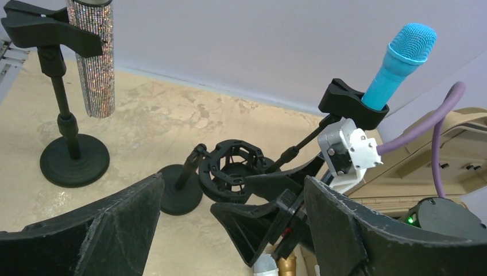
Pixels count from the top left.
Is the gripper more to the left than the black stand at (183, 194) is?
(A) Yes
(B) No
B
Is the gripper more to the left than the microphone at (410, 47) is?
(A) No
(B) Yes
B
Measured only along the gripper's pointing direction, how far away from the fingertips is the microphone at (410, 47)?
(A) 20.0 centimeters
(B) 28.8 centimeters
A
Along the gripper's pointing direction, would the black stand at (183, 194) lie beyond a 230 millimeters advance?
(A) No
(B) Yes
A
